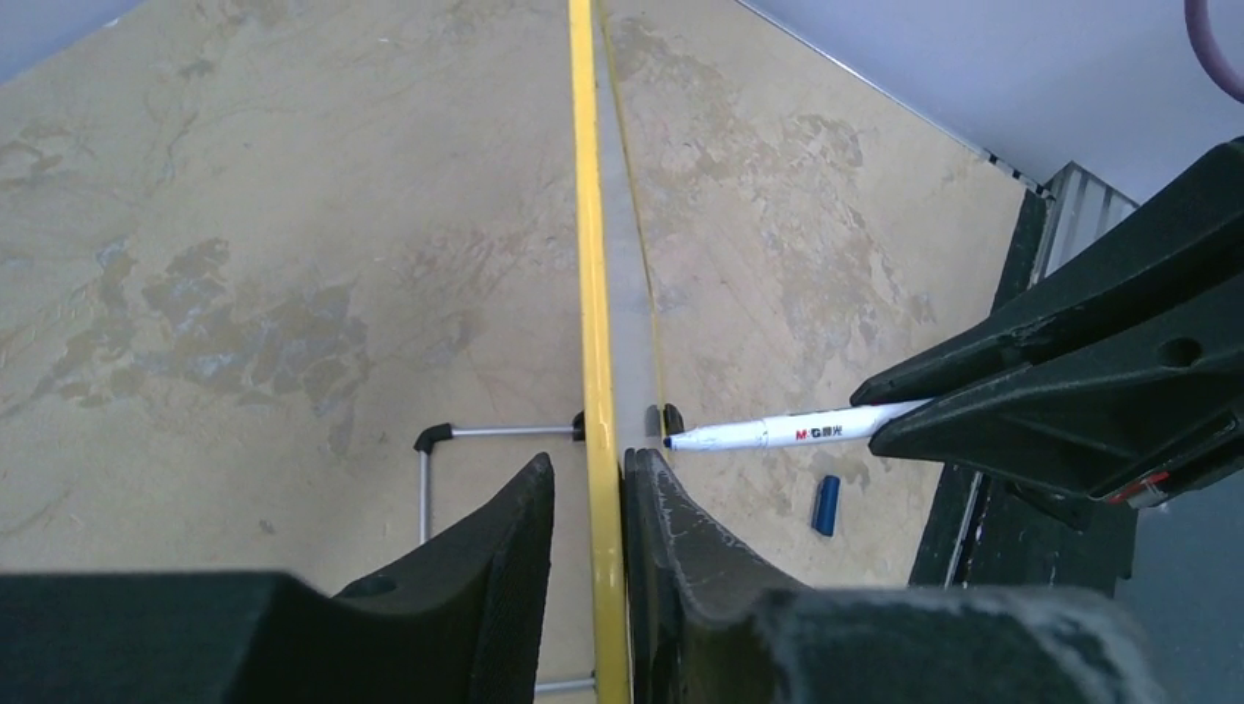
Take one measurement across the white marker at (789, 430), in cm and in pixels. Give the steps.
Physical size: about 7.0 cm
Opposite edges: (667, 445), (894, 418)
Size in pixels = sqrt((894 - 667)^2 + (445 - 418)^2) = 229 px
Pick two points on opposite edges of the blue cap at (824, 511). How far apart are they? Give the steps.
Physical size: about 4.1 cm
Opposite edges: (821, 533), (831, 475)
Size in pixels = sqrt((831 - 821)^2 + (533 - 475)^2) = 59 px
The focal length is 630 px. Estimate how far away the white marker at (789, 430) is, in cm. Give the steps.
Distance from the camera = focal length * physical size / size in pixels = 630 * 7.0 / 229 = 19.3 cm
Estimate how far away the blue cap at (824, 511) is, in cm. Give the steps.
Distance from the camera = focal length * physical size / size in pixels = 630 * 4.1 / 59 = 43.8 cm
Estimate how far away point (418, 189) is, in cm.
46.4
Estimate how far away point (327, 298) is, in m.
0.415
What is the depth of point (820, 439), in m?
0.190
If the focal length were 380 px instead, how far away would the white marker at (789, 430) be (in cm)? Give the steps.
Distance from the camera = focal length * physical size / size in pixels = 380 * 7.0 / 229 = 11.6 cm
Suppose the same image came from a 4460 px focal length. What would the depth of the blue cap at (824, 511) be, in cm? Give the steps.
Distance from the camera = focal length * physical size / size in pixels = 4460 * 4.1 / 59 = 309.9 cm
